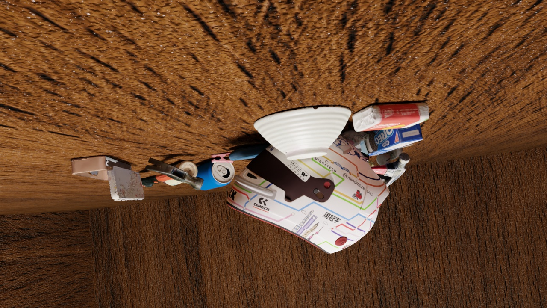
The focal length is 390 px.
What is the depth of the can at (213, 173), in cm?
114.0
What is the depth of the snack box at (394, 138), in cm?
91.4
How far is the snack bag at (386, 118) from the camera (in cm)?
70.9
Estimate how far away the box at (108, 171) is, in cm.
91.5
